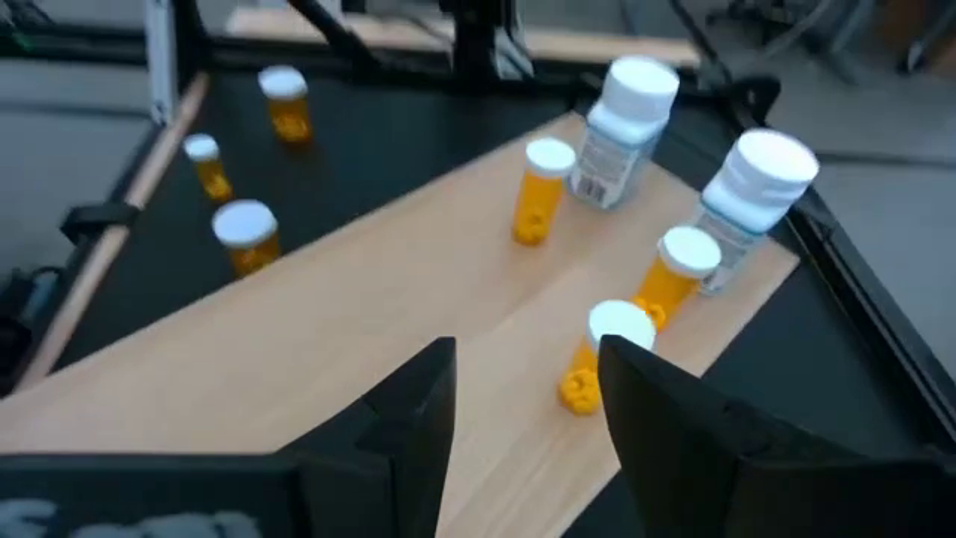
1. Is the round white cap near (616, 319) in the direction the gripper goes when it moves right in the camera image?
yes
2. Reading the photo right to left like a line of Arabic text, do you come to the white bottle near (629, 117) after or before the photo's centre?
before
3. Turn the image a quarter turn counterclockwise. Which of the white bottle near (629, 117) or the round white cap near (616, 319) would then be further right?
the round white cap
